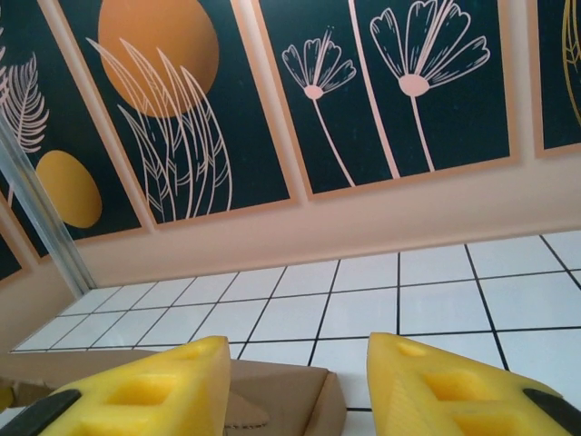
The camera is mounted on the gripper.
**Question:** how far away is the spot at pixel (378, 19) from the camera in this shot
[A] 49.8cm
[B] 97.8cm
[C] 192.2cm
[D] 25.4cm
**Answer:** A

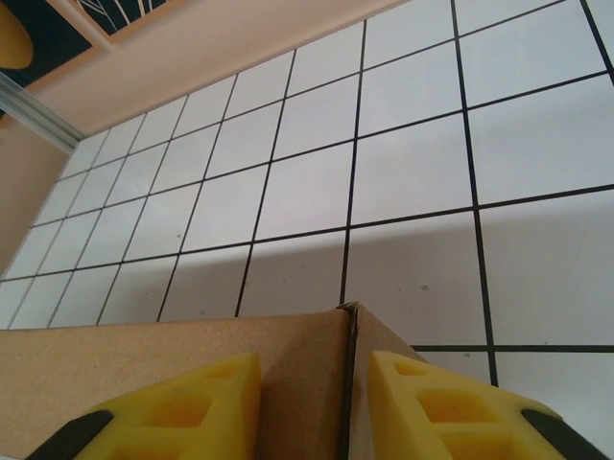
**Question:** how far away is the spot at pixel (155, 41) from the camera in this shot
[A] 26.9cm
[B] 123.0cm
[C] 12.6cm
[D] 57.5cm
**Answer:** D

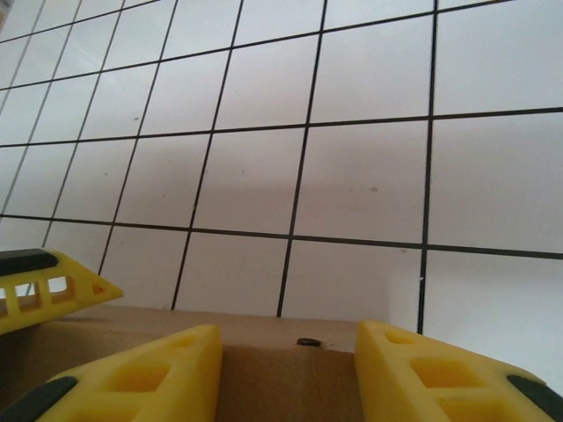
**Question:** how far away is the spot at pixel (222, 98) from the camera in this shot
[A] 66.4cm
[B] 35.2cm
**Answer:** B

